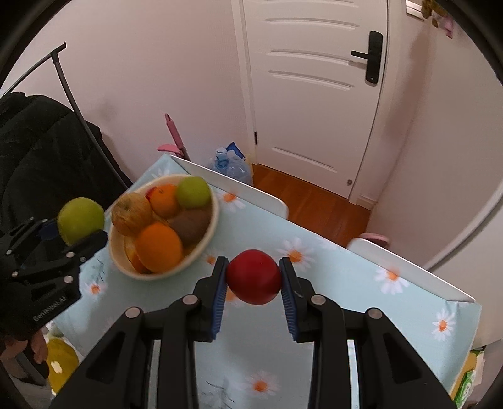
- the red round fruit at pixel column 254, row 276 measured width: 30 mm.
